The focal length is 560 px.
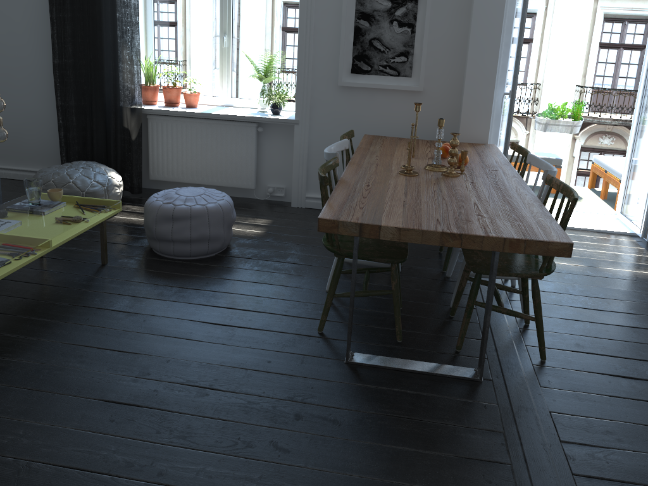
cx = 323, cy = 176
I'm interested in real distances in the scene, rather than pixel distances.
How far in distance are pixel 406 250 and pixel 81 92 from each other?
3414mm

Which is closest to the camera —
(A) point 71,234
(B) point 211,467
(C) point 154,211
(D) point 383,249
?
(B) point 211,467

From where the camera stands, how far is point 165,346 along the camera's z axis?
262 cm

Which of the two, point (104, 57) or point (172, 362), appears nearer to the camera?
point (172, 362)

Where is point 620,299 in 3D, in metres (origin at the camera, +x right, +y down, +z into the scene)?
(1.80, 0.74, 3.39)

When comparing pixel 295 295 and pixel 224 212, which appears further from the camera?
pixel 224 212

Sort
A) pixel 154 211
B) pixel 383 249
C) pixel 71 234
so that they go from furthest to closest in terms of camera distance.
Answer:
pixel 154 211
pixel 71 234
pixel 383 249

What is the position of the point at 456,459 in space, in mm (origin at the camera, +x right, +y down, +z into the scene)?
(476, 1017, 2001)

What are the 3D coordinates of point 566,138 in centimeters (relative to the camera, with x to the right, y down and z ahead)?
(535, -83, 1229)

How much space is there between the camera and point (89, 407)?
217 centimetres

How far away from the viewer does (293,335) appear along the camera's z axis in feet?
9.12

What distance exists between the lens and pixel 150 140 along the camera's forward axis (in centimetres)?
499

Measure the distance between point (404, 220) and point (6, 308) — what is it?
6.94 feet

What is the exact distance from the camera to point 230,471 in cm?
189

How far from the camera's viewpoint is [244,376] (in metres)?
2.42

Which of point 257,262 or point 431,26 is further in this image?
point 431,26

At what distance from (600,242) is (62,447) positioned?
13.0 feet

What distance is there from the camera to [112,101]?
15.6 ft

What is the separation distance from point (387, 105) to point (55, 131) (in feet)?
9.94

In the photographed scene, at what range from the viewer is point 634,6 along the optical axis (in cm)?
1154

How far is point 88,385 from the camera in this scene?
2.30 metres

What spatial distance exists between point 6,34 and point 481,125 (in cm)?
418

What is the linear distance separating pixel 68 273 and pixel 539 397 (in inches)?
104
